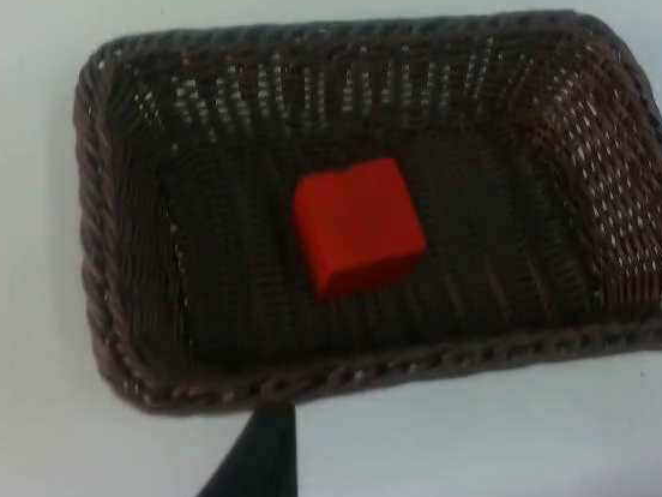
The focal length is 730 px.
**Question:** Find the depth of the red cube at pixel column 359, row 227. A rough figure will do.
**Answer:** approx. 0.34 metres

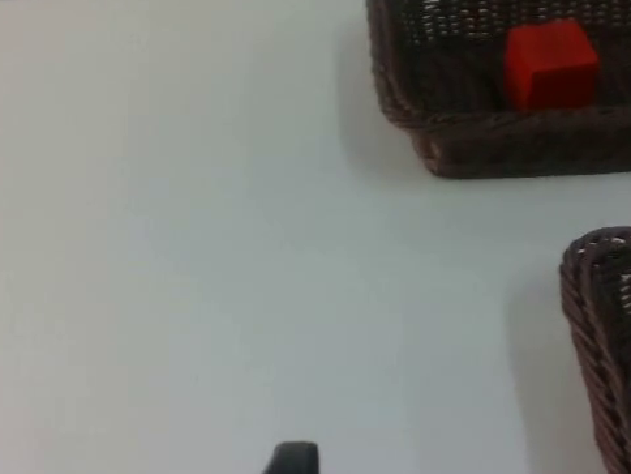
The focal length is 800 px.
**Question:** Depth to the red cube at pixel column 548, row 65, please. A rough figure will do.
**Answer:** approx. 0.54 metres

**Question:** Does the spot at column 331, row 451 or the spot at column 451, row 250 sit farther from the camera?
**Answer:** the spot at column 451, row 250

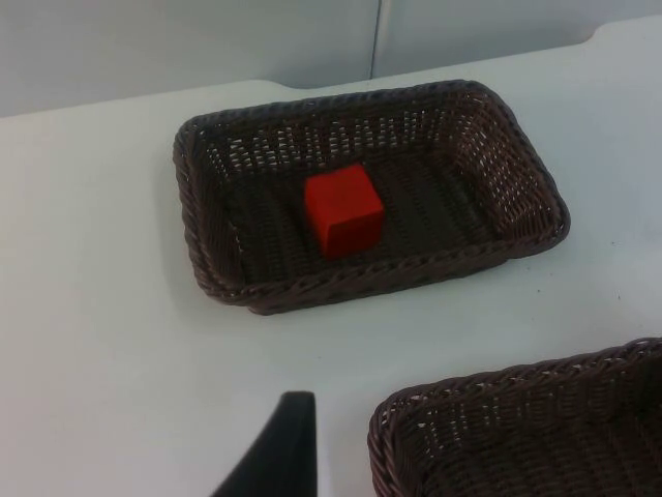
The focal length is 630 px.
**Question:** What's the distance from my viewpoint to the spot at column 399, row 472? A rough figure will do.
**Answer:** approx. 0.08 metres

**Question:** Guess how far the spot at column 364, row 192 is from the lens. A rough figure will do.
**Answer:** approx. 0.50 metres

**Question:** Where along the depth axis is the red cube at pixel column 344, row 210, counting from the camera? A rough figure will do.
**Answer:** approx. 0.49 metres

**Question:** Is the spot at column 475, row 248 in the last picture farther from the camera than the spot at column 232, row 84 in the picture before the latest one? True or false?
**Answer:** false

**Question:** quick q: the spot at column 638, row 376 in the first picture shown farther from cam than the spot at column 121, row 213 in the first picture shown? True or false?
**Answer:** true

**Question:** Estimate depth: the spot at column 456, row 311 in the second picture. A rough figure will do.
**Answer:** approx. 0.49 metres

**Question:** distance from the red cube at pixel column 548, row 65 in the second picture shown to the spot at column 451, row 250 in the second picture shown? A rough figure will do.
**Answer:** approx. 0.14 metres

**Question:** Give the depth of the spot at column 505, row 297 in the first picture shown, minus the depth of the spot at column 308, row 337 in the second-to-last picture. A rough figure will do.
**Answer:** -0.09 metres

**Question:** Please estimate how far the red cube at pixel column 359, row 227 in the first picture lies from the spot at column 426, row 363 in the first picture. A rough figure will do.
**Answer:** approx. 0.07 metres

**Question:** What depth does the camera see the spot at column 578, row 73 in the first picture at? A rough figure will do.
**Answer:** approx. 0.42 metres

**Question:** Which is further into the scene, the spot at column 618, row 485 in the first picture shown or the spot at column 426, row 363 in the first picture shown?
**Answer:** the spot at column 618, row 485 in the first picture shown

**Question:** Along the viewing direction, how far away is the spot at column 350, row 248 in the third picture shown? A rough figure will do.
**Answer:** approx. 0.52 metres

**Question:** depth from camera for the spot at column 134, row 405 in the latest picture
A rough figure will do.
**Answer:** approx. 0.46 metres

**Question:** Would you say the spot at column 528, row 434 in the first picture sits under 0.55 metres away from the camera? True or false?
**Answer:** true

